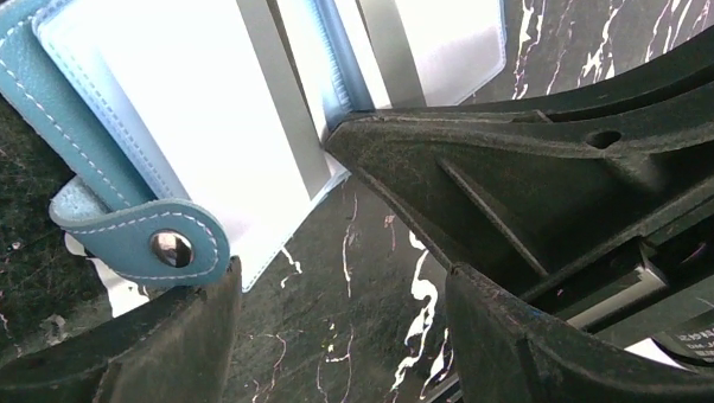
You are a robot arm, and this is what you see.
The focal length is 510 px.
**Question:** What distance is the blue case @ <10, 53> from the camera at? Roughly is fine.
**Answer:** roughly 10 centimetres

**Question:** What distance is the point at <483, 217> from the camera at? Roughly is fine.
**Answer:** roughly 16 centimetres

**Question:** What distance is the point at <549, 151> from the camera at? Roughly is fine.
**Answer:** roughly 14 centimetres

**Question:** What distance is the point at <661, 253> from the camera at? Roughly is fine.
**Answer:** roughly 14 centimetres

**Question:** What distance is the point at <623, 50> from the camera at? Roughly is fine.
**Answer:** roughly 33 centimetres

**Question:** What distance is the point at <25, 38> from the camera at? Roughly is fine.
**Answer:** roughly 10 centimetres

